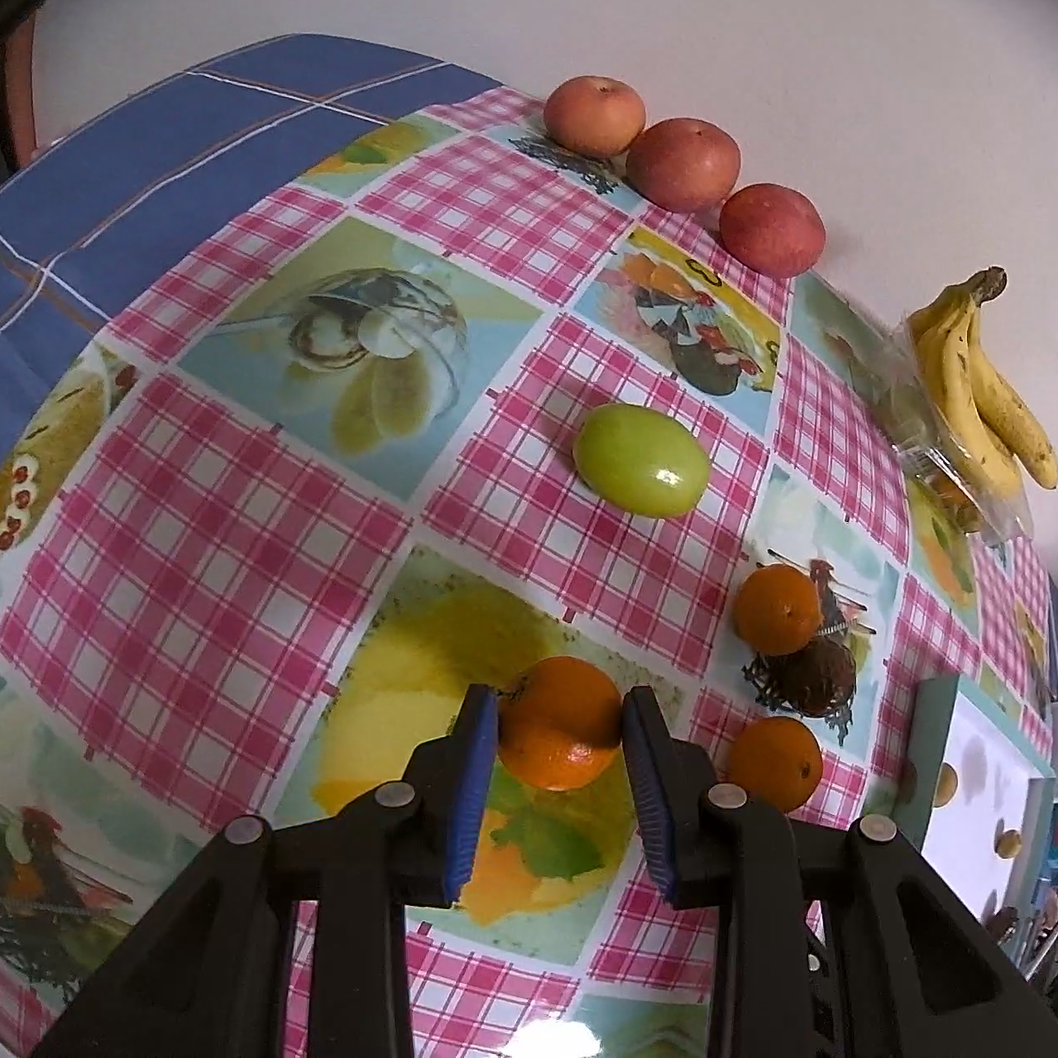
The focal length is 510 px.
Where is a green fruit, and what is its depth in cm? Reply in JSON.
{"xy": [639, 458], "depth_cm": 16.6}
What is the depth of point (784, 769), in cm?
15.8
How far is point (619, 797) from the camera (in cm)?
16.3
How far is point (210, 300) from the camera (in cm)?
15.5
